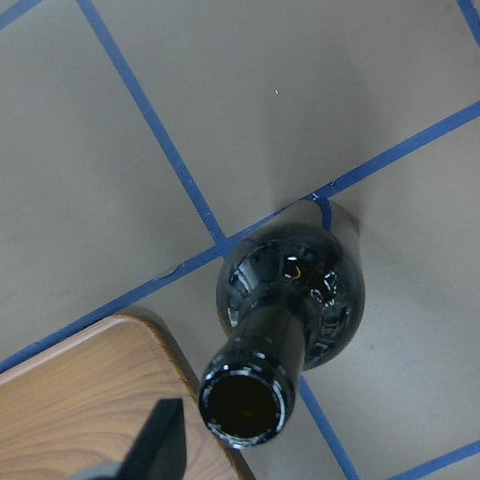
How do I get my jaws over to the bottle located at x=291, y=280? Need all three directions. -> left 1.4 cm / up 3.0 cm / forward 5.7 cm
